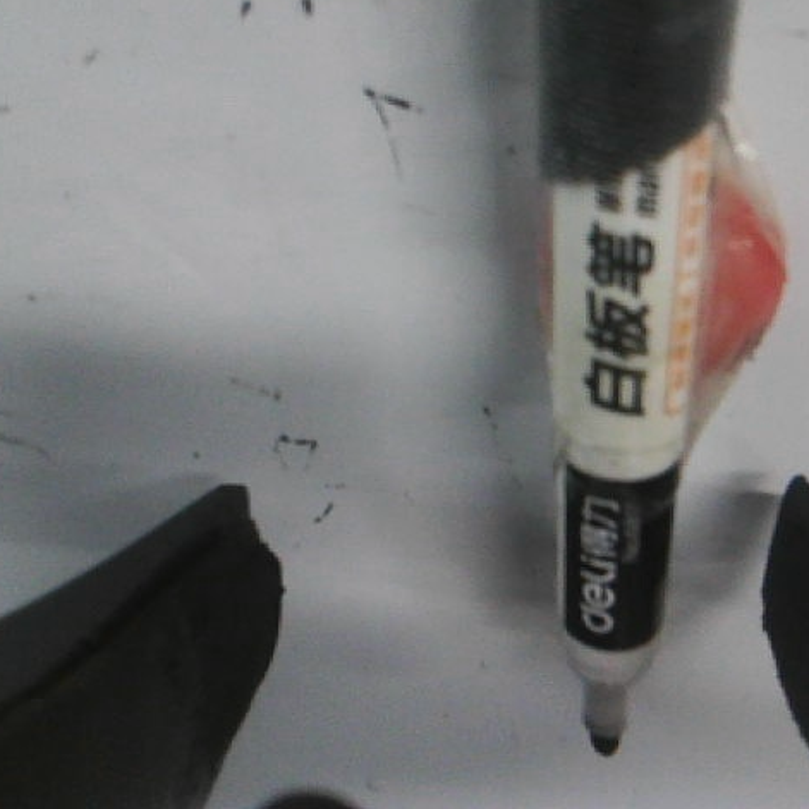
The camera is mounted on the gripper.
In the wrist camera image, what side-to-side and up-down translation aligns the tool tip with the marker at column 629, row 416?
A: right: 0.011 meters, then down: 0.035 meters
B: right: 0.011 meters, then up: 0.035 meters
B
